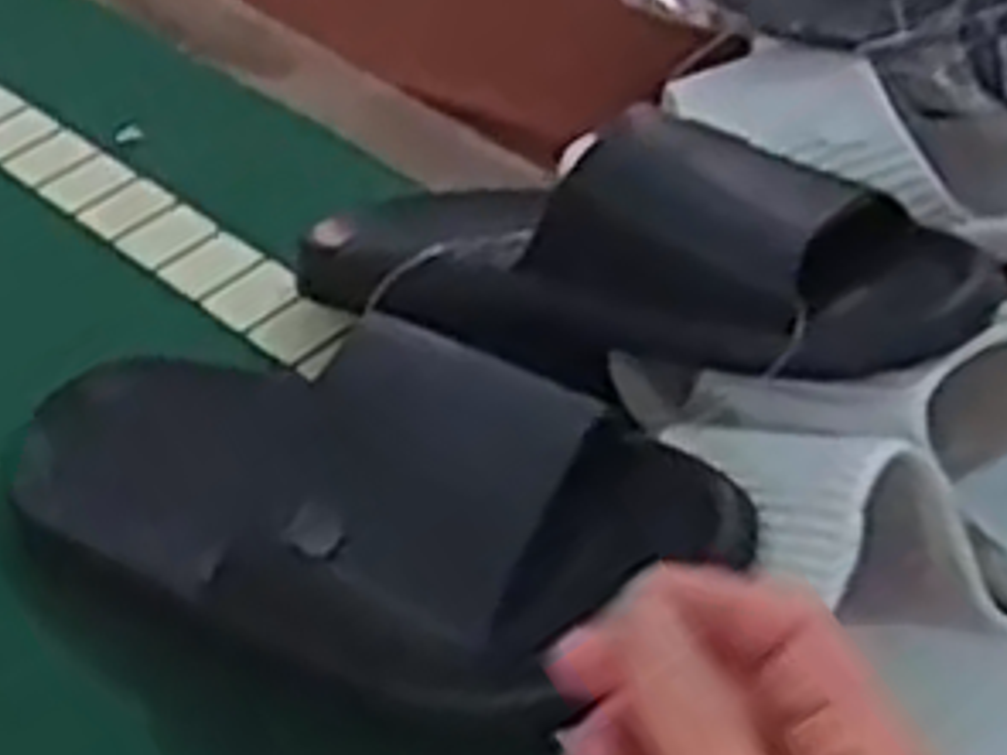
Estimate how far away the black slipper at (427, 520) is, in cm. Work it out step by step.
Opposite edges: (13, 470), (754, 552)
Real span across the view ≈ 23.6 cm
Span in the image = √((754 − 13)² + (552 − 470)²) = 746 px
Focal length ≈ 1930 px
Distance = focal length × real span ÷ span in the image = 1930 × 23.6 ÷ 746 = 61.1 cm
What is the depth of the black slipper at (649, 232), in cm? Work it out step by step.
Opposite edges: (296, 281), (993, 259)
Real span across the view ≈ 24.5 cm
Span in the image = √((993 − 296)² + (281 − 259)²) = 697 px
Distance = focal length × real span ÷ span in the image = 1930 × 24.5 ÷ 697 = 67.8 cm
